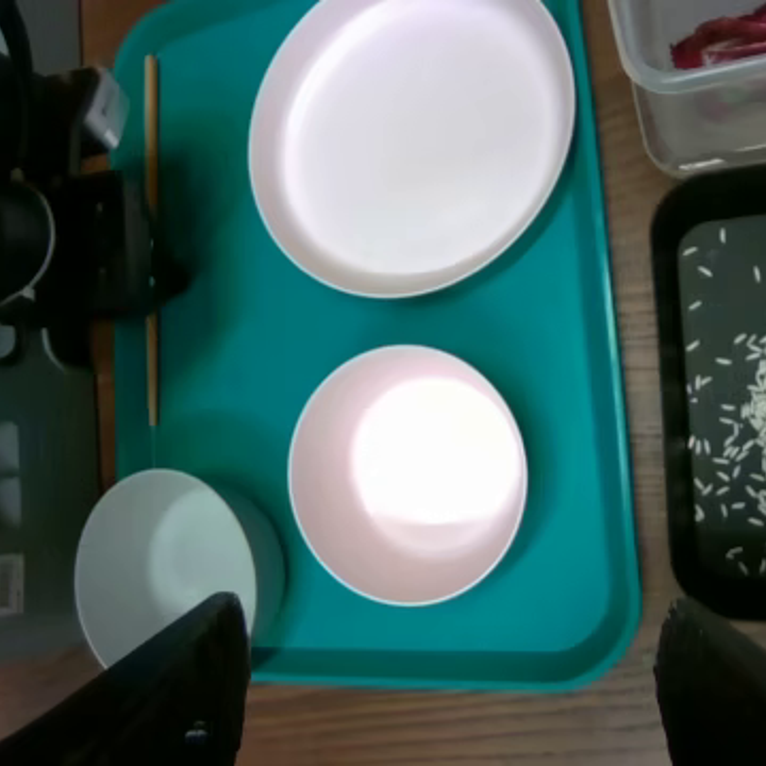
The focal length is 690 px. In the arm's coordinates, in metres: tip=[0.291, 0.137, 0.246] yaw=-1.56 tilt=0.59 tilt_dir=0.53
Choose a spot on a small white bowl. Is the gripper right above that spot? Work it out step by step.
Small white bowl: pixel (405, 447)
Going straight down, the gripper lands at: (615, 490)
Gap right in the image ≈ -0.106 m
Gap up in the image ≈ 0.019 m
Image right, in the arm's axes = (cos(yaw), sin(yaw)) = (cos(-1.56), sin(-1.56)) = (0.011, -1.000)
Image up, in the arm's axes = (-sin(yaw), cos(yaw)) = (1.000, 0.011)
Move = gap right × image right + gap up × image up = -0.106 × (0.011, -1.000) + 0.019 × (1.000, 0.011) = (0.018, 0.106) m
Goal = tip + move = (0.291, 0.137) + (0.018, 0.106) = (0.309, 0.243) m
Distance to move = √(0.018² + 0.106²) = 0.108 m
Lined up (within 0.02 m)? 0.108 ≥ 0.02, so no
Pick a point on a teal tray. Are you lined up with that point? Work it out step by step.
Teal tray: pixel (264, 330)
Going straight down, the gripper lands at: (615, 490)
Gap right in the image ≈ -0.202 m
Gap up in the image ≈ 0.086 m
Image right, in the arm's axes = (cos(yaw), sin(yaw)) = (cos(-1.56), sin(-1.56)) = (0.011, -1.000)
Image up, in the arm's axes = (-sin(yaw), cos(yaw)) = (1.000, 0.011)
Move = gap right × image right + gap up × image up = -0.202 × (0.011, -1.000) + 0.086 × (1.000, 0.011) = (0.084, 0.203) m
Goal = tip + move = (0.291, 0.137) + (0.084, 0.203) = (0.375, 0.340) m
Distance to move = √(0.084² + 0.203²) = 0.220 m
Lined up (within 0.02 m)? 0.220 ≥ 0.02, so no
